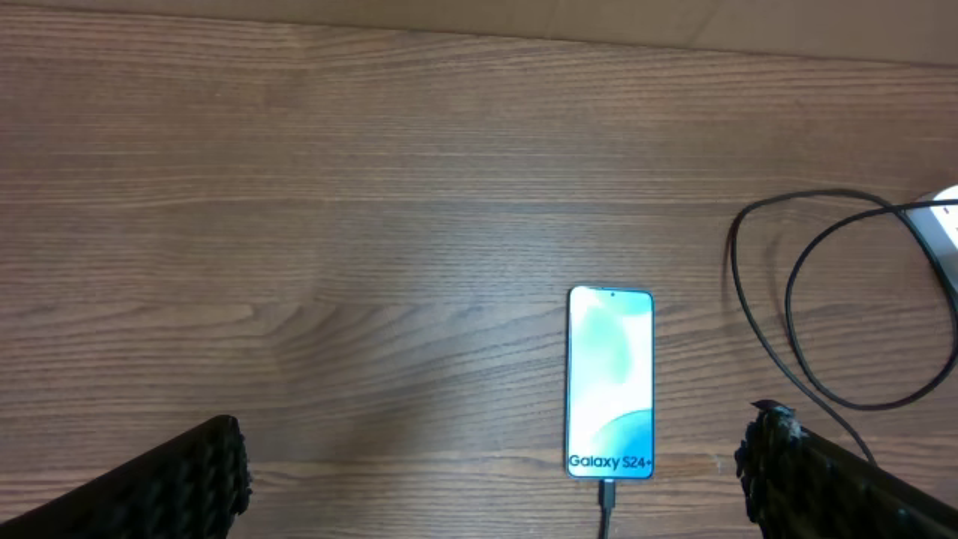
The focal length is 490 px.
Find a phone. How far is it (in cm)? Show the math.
Pixel: (609, 387)
Edge pixels: (609, 288), (609, 478)
Size in the image = 478 − 288 = 190 px
Physical size ≈ 15.8 cm
Depth = focal length × physical size ÷ size in the image = 490 × 15.8 ÷ 190 = 40.7 cm
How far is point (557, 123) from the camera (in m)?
0.452
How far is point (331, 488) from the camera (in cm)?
37.9
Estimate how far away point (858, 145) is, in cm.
48.8
